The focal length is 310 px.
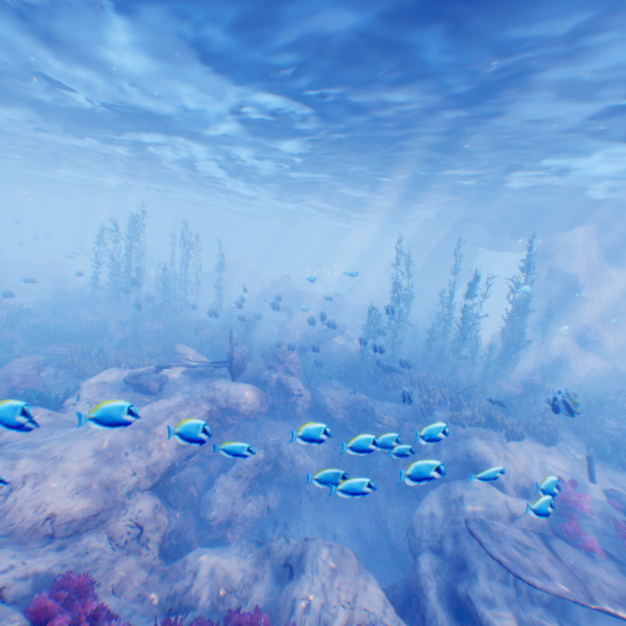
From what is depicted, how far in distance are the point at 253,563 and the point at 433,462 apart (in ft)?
19.0

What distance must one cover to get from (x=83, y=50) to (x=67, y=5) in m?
2.40

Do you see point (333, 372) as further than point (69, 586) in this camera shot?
Yes

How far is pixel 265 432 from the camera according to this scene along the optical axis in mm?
13844

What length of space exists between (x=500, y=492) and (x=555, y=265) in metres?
17.7

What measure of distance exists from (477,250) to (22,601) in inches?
1602

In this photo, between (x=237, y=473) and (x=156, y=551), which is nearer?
(x=156, y=551)

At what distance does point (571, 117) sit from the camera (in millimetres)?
12000

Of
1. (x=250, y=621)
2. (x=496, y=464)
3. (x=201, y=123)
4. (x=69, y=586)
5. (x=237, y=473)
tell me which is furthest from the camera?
(x=201, y=123)

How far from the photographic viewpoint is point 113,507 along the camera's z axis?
24.6 feet

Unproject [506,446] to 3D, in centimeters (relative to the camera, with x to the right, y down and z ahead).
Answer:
(705, 487, 1142)

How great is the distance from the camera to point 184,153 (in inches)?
857

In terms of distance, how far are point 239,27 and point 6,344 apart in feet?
56.1

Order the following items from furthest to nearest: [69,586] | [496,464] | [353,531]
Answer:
1. [353,531]
2. [496,464]
3. [69,586]

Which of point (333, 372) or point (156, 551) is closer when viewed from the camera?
point (156, 551)

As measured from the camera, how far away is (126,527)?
285 inches

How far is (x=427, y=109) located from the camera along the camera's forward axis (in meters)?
12.5

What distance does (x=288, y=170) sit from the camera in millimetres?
23203

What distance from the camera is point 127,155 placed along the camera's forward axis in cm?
2381

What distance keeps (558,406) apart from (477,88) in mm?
10558

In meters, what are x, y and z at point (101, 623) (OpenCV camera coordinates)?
(-3.25, 4.76, 4.80)

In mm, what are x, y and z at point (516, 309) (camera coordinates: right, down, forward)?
(10155, -170, 15586)

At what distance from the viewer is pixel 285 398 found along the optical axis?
45.1ft
